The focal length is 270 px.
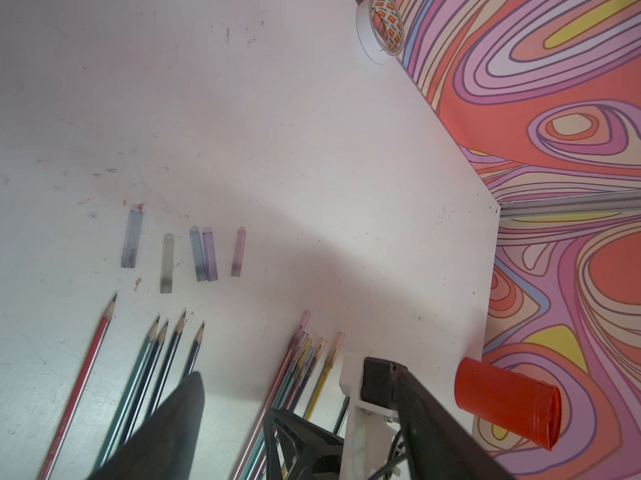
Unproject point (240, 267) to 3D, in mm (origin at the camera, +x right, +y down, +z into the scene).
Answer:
(-88, 28, 287)

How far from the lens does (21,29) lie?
0.177 meters

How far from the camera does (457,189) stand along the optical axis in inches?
25.05

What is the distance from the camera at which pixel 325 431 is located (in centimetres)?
24.3

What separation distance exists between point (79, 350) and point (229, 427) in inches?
6.36

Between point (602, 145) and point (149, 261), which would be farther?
point (602, 145)

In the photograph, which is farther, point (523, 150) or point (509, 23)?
point (523, 150)

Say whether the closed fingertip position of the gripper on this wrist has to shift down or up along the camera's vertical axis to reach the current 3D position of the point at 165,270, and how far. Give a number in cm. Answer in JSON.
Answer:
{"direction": "up", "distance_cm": 2.3}

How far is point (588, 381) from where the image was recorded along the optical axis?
24.04 inches

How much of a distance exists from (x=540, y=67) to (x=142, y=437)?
2.215 feet

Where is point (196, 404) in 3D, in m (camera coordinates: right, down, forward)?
(-0.042, 0.052, 0.088)

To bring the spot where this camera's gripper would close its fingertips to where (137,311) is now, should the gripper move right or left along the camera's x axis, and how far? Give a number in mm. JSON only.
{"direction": "left", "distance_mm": 154}

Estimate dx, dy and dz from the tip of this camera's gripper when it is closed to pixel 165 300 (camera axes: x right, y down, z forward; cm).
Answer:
(-13.7, 0.4, 14.4)

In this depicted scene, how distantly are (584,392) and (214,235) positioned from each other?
793mm

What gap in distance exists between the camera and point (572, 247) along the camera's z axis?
0.717m

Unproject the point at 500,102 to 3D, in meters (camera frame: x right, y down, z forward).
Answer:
(0.352, -0.256, 0.559)

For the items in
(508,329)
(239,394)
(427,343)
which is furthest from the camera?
(508,329)

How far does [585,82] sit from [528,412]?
546 millimetres

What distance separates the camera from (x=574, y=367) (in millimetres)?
632

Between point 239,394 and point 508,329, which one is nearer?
point 239,394

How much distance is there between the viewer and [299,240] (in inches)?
13.44

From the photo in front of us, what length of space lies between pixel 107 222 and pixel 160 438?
21.0 cm

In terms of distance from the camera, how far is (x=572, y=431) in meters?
0.598

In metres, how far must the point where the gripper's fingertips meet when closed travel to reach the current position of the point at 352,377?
0.148

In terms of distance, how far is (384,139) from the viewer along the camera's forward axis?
46.3 centimetres

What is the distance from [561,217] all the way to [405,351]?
1.957ft

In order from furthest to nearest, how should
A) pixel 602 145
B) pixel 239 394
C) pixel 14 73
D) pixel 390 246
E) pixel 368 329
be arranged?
1. pixel 602 145
2. pixel 390 246
3. pixel 368 329
4. pixel 239 394
5. pixel 14 73
